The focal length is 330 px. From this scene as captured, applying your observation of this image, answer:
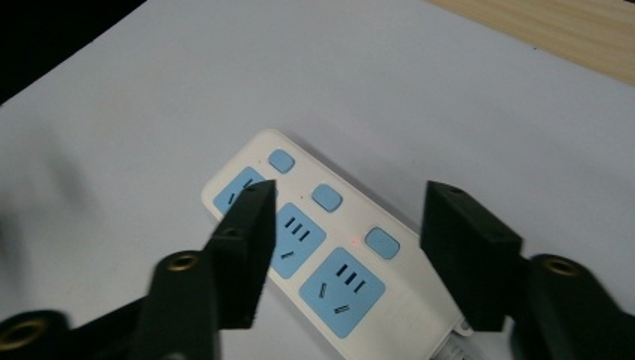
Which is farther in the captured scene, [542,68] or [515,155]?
[542,68]

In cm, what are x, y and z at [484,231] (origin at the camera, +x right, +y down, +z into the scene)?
(3.9, 1.2, 7.5)

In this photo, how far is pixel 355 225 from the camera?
0.178 m

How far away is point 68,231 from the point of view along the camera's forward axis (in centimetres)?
27.3

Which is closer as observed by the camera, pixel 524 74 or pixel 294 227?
pixel 294 227

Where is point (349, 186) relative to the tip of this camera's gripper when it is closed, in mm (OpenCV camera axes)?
(11, -5, 78)

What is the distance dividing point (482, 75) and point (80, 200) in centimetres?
34.6

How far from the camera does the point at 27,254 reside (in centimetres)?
27.3

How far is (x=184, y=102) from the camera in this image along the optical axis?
305mm

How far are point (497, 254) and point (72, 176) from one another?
0.354 metres

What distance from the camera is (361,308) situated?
0.159 meters

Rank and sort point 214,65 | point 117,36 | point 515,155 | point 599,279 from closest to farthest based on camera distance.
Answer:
point 599,279 → point 515,155 → point 214,65 → point 117,36

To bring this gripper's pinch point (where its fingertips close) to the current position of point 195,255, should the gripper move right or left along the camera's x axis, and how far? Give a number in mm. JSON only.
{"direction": "left", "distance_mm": 34}

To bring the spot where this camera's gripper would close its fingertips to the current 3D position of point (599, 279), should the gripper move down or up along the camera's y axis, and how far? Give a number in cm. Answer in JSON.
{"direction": "down", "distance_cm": 4.1}

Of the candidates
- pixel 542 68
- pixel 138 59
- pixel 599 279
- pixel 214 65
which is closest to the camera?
pixel 599 279

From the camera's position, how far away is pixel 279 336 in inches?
7.54

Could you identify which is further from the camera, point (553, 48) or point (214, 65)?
point (214, 65)

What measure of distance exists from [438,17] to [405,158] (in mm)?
135

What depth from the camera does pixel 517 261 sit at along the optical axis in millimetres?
71

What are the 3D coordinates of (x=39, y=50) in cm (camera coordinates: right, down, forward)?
(-35.7, -16.9, 41.6)

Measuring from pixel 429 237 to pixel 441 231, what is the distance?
12 millimetres

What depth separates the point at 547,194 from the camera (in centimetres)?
18.6

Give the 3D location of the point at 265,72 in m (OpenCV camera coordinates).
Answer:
(-0.046, -0.098, 0.294)

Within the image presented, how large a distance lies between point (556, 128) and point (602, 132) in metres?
0.023

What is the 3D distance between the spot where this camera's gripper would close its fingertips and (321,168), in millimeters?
89

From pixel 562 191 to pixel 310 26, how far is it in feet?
0.794

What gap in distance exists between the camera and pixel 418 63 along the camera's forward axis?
252mm
